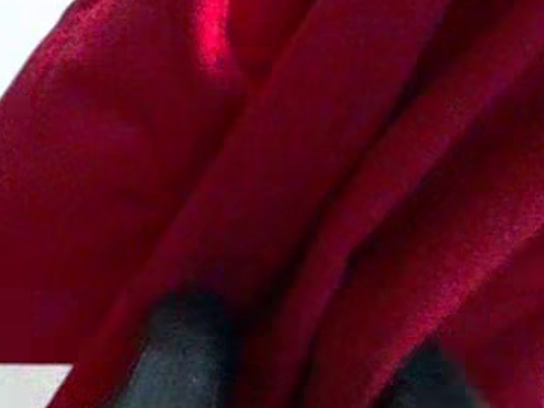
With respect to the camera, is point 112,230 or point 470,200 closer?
point 470,200

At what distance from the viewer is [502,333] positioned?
0.085 metres

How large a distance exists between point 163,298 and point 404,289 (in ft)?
0.116

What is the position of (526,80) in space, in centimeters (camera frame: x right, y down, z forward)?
(2.9, -1.4, 7.3)

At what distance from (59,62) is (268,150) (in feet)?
0.133

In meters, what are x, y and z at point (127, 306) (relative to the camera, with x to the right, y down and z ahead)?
(-0.022, 0.015, 0.089)

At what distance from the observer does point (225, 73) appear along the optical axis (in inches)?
3.52

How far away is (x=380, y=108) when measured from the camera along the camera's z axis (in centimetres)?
7.7

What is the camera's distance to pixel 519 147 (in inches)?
2.80

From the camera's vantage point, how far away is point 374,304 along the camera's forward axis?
0.071 m

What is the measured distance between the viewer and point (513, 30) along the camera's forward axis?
0.072 metres

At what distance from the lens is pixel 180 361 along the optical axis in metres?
0.066

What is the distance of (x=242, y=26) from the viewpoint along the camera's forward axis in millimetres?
90

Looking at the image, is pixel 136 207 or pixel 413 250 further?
pixel 136 207

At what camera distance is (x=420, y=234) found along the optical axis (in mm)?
72

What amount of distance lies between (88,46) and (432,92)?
2.13 inches

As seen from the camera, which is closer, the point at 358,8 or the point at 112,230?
the point at 358,8

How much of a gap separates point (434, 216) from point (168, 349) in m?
0.034

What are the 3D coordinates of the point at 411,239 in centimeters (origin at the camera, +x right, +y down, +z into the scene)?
(1.6, 0.4, 7.3)

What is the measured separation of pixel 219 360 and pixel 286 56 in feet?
0.130
